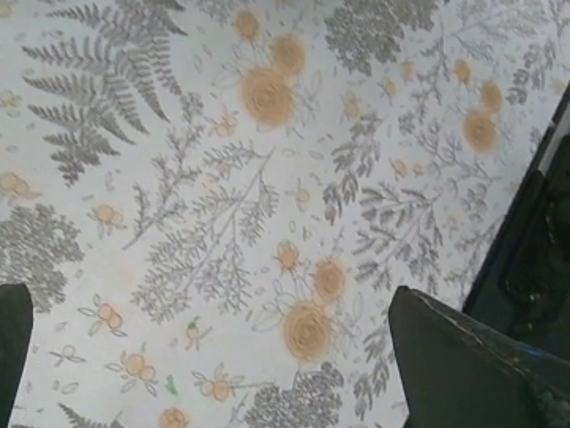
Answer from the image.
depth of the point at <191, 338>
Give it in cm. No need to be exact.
About 39 centimeters from the camera.
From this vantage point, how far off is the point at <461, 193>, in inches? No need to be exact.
It's roughly 22 inches from the lens.
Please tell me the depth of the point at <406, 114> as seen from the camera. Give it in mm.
The depth is 532 millimeters.
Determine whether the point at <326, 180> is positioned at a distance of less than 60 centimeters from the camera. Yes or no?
yes
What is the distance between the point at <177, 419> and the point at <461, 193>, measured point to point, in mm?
Around 312 millimeters, point to point.
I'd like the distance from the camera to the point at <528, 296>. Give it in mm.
563 millimeters from the camera.
